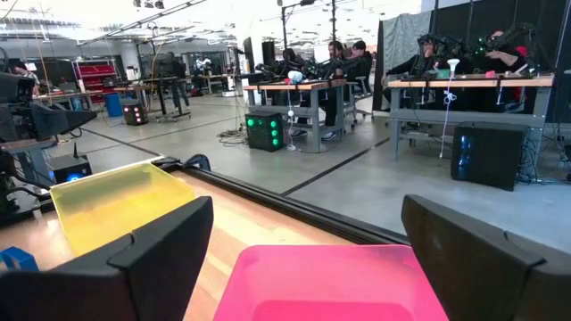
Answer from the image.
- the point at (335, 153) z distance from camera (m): 3.45
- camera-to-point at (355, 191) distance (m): 2.48
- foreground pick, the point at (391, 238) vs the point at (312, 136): point at (391, 238)
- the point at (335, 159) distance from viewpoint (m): 3.28
